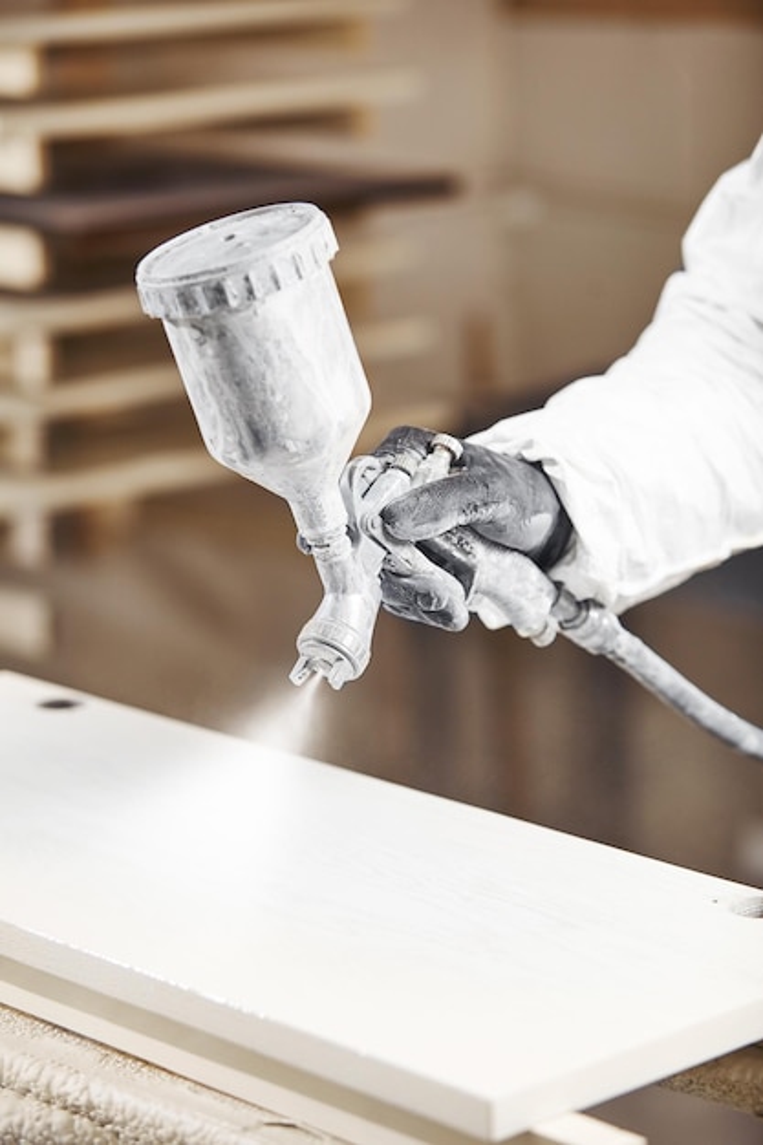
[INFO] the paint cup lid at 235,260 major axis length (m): 0.1
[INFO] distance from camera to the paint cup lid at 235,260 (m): 1.8
